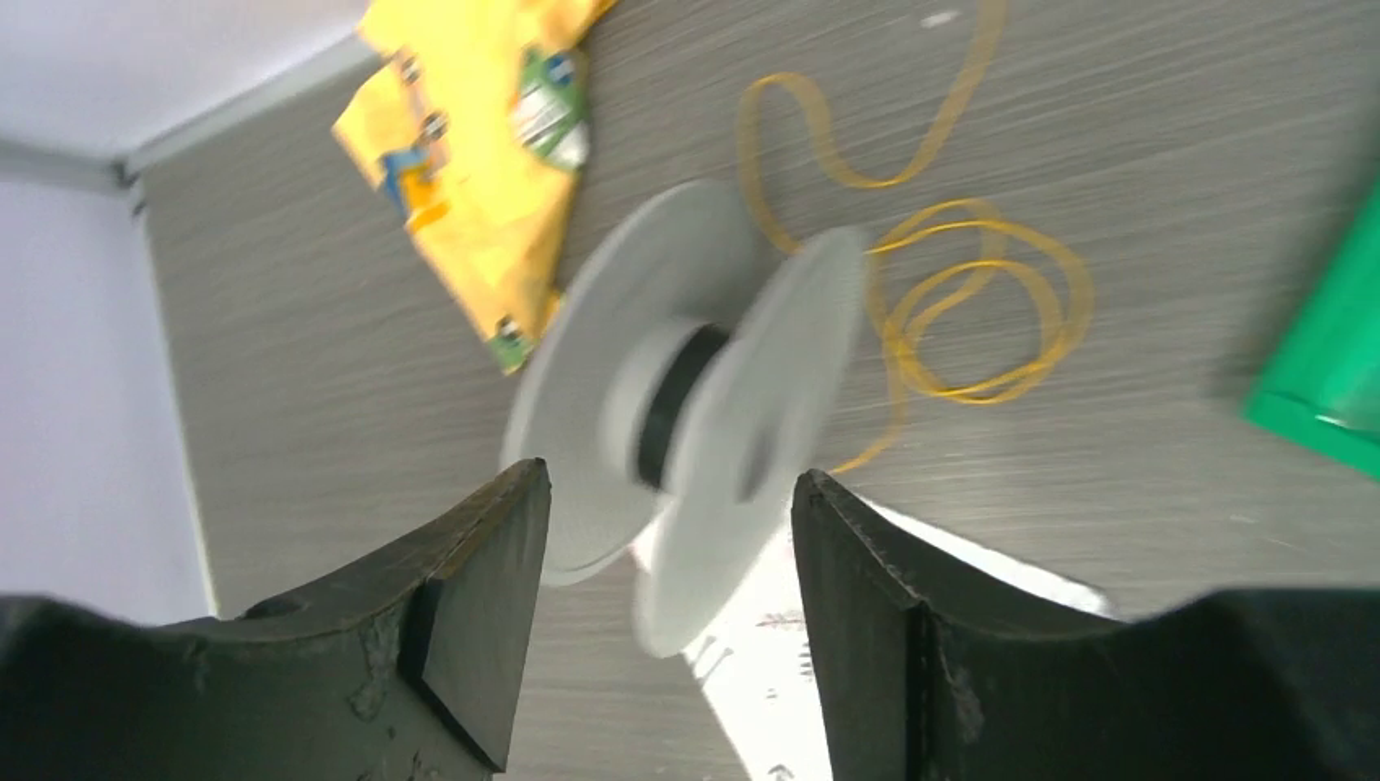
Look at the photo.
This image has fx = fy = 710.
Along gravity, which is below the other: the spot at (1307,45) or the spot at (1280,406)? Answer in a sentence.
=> The spot at (1307,45) is lower.
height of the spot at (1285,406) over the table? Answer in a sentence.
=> Its height is 0.039 m.
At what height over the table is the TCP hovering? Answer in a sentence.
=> I'd estimate 0.263 m.
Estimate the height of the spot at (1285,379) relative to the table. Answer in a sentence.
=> It's 0.034 m up.
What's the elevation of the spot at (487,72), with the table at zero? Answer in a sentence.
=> Its height is 0.019 m.
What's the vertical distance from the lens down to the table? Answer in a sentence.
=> It's 0.395 m up.
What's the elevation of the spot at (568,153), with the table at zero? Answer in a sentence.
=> It's 0.015 m up.
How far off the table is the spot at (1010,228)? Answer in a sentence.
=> It's 0.000 m up.
